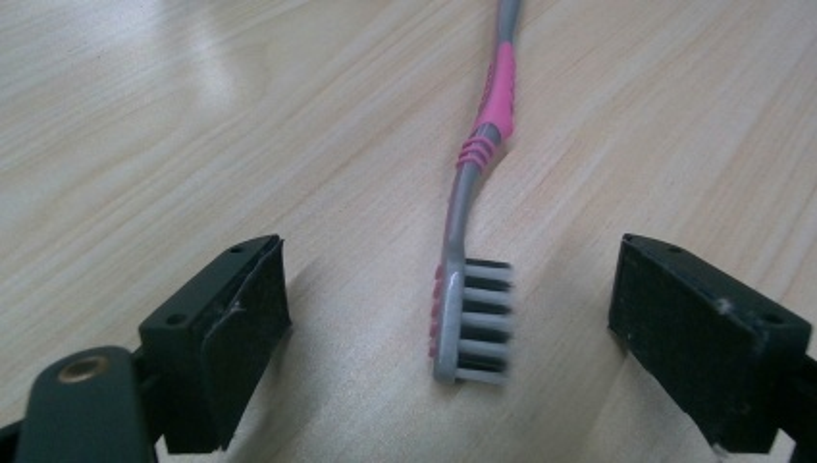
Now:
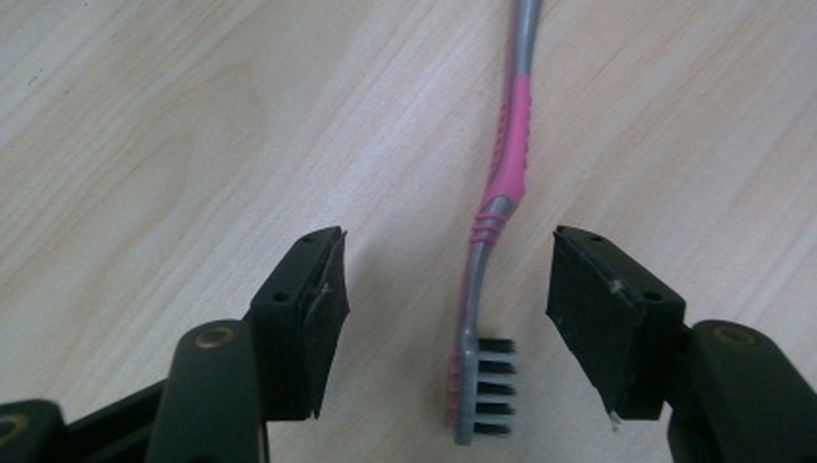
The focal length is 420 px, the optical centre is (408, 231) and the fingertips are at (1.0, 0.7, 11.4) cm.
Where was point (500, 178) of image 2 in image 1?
[486, 111]
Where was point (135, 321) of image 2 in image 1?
[77, 241]
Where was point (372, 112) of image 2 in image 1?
[367, 80]
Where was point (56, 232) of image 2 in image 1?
[35, 156]
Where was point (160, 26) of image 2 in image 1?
[197, 20]
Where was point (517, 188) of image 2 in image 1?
[505, 121]
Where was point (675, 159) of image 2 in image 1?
[663, 124]
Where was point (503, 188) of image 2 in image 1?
[490, 118]
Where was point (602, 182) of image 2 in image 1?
[593, 138]
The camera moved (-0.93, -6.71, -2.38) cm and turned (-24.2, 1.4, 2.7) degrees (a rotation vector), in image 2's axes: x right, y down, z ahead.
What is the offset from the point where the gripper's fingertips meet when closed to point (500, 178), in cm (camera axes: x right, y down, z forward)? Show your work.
Same point in image 1: (486, 111)
Lens distortion: small
Without the rotation = (486, 111) rotated by (24.2, -1.4, -2.7) degrees = (482, -127)
Parallax in y = -127 - 178 = -305 px
Pixels from centre = -127 - 231 = -358 px
Depth = (focal length * move down - pixels from centre * move ahead) / parallax = (420 * (-6.71) - (-358) * (-2.38)) / (-305) = (-2818.2 - 852.04) / (-305) = -3670.24 / (-305) = 12.0 cm
Right of the camera = (x - centre x) * depth / focal length = (500 - 408) * 12.0 / 420 = 2.6 cm
Down from the camera = (y - centre y) * depth / focal length = (178 - 231) * 12.0 / 420 = -1.5 cm
Offset = (right, down, depth) - fingertips = (2.6, -1.5, 12.0) - (1.0, 0.7, 11.4) = (1.6, -2.2, 0.6) cm
Between the fingers? no
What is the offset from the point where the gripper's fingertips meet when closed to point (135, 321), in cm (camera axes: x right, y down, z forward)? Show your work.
Same point in image 1: (77, 241)
Lens distortion: small
Without the rotation = (77, 241) rotated by (24.2, -1.4, -2.7) degrees = (30, 71)
Parallax in y = 71 - 321 = -250 px
Pixels from centre = 71 - 231 = -160 px
Depth = (focal length * move down - pixels from centre * move ahead) / parallax = (420 * (-6.71) - (-160) * (-2.38)) / (-250) = (-2818.2 - 380.8) / (-250) = -3199 / (-250) = 12.8 cm
Right of the camera = (x - centre x) * depth / focal length = (135 - 408) * 12.8 / 420 = -8.3 cm
Down from the camera = (y - centre y) * depth / focal length = (321 - 231) * 12.8 / 420 = 2.7 cm
Offset = (right, down, depth) - fingertips = (-8.3, 2.7, 12.8) - (1.0, 0.7, 11.4) = (-9.3, 2.0, 1.4) cm
Between the fingers? no
